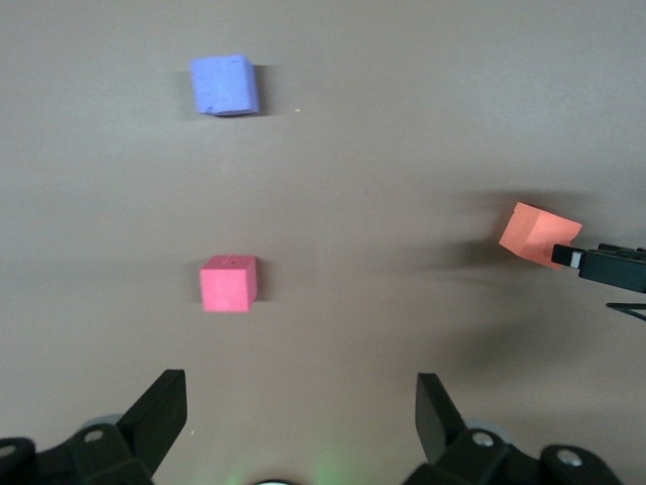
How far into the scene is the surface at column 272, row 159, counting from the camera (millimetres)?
Looks like 520 millimetres.
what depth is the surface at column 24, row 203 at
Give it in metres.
Approximately 0.542 metres.
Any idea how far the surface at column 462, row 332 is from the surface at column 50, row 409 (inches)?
Close to 26.3 inches.
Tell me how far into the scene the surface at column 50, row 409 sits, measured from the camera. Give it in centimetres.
Its depth is about 63.3 centimetres.
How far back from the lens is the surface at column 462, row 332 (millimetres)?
I'd estimate 581 millimetres.
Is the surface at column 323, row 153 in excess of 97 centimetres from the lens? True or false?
False
